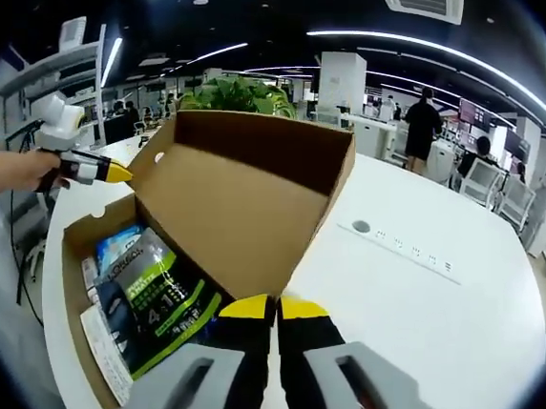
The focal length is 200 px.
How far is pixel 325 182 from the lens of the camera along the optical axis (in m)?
0.183

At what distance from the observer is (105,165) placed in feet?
0.714

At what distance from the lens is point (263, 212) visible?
7.36 inches

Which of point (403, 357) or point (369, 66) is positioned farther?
point (369, 66)

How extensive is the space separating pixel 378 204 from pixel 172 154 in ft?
1.564

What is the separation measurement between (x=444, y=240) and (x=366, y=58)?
613.5 cm

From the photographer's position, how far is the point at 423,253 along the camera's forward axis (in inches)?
12.18

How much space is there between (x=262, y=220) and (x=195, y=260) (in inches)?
3.01

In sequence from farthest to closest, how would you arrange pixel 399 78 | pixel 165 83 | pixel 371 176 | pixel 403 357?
pixel 165 83
pixel 399 78
pixel 371 176
pixel 403 357

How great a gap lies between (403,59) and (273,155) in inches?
233.24

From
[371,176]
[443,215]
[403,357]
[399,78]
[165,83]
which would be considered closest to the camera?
[403,357]

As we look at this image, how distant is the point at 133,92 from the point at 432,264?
7.377 meters

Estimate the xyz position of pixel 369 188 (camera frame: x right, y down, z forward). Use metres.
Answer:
(0.289, -0.049, 0.550)

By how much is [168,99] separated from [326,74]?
4.647 metres

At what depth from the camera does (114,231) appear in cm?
26.3

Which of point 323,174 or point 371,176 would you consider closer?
point 323,174

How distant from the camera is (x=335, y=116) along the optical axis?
2888 mm

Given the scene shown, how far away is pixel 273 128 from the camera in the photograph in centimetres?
20.0

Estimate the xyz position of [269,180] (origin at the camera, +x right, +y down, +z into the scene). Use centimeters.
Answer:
(-0.3, -2.5, 20.5)

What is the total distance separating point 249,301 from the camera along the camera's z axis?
3.91 inches

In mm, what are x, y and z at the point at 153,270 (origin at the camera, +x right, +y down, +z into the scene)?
(-129, 71, 181)

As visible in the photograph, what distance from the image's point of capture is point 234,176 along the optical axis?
22.2 cm

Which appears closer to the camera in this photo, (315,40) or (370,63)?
(315,40)
